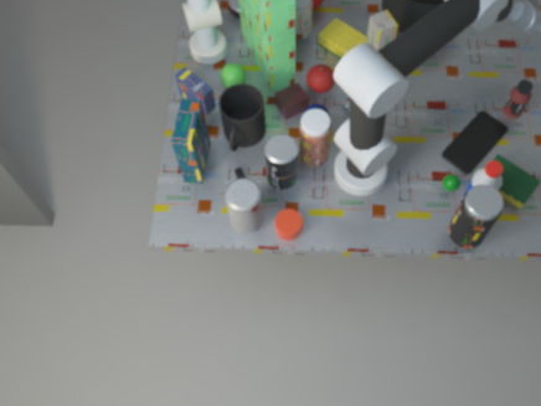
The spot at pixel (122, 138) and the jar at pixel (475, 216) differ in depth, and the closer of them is the jar at pixel (475, 216).
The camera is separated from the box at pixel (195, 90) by 4.6 ft.
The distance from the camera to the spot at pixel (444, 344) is 6.7 ft.
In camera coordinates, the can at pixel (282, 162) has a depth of 4.1 ft.
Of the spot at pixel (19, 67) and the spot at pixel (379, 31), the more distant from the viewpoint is the spot at pixel (19, 67).
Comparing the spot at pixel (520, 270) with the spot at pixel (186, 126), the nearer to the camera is the spot at pixel (186, 126).
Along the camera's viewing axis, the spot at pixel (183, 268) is 7.1 ft out.
